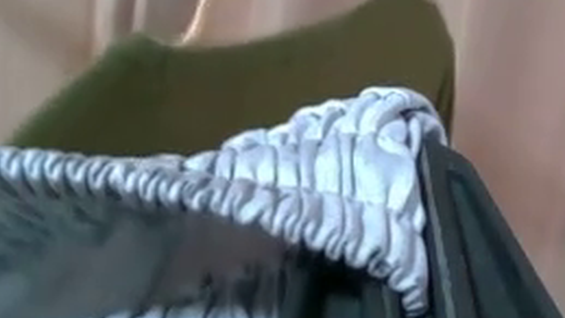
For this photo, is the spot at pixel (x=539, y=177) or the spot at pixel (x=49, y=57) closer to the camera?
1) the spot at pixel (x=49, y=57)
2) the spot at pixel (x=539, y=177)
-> 2)
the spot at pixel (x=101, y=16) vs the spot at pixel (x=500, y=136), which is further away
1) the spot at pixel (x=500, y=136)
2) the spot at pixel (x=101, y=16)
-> 2)
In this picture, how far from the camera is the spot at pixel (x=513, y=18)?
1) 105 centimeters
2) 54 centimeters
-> 2)
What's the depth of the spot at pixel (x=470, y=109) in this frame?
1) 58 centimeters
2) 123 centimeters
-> 1)
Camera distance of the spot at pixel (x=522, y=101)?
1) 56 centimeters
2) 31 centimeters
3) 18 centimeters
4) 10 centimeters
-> 1)
